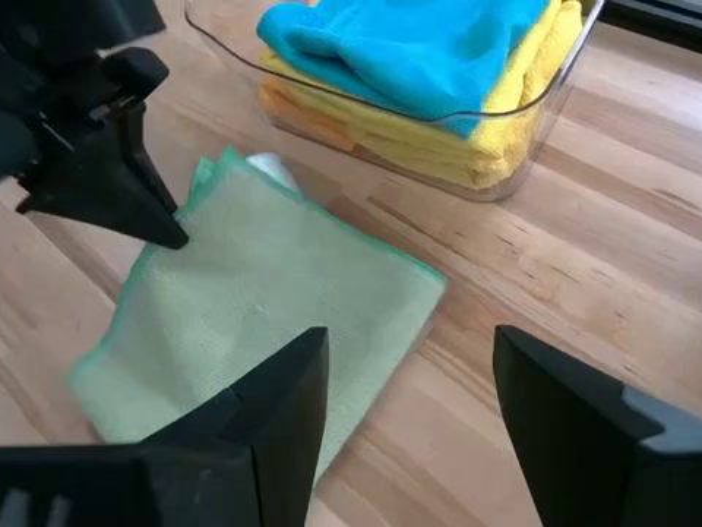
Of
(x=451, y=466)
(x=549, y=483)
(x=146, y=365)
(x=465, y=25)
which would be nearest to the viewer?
(x=549, y=483)

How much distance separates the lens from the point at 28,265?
41.0cm

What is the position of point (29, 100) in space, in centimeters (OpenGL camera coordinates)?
(-14.4, 7.4, -21.8)

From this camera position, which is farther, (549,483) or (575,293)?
(575,293)

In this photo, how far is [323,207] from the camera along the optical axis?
36.3 centimetres

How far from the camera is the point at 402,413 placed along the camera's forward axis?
29.1 cm

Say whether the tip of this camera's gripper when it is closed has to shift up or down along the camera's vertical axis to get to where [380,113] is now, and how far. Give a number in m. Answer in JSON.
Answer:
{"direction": "up", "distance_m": 0.114}

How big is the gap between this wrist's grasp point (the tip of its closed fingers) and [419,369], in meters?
0.199

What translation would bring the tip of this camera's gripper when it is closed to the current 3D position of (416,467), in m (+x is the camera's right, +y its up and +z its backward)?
(0.023, -0.102, -0.169)

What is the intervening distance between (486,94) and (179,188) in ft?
0.868

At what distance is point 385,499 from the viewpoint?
0.275 m

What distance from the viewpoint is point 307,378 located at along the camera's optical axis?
8.1 centimetres

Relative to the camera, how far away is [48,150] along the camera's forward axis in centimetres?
24.4

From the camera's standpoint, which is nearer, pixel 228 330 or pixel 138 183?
pixel 138 183

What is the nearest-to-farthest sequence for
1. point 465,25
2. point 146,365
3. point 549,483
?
point 549,483 < point 465,25 < point 146,365

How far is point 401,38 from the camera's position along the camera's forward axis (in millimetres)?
315

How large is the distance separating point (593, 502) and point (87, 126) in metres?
0.272

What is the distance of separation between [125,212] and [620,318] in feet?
1.023

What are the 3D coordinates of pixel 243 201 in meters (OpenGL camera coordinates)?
(-0.079, 0.046, -0.354)

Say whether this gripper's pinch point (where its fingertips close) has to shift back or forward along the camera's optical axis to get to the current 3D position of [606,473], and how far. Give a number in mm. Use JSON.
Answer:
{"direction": "back", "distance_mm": 46}

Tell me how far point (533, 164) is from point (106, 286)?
1.120ft

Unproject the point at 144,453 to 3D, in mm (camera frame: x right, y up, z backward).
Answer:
(-15, -14, -36)

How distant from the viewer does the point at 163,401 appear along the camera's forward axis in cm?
33.0

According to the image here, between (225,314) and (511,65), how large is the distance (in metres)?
0.247

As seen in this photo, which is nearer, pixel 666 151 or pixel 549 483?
pixel 549 483

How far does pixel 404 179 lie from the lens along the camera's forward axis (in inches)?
14.07
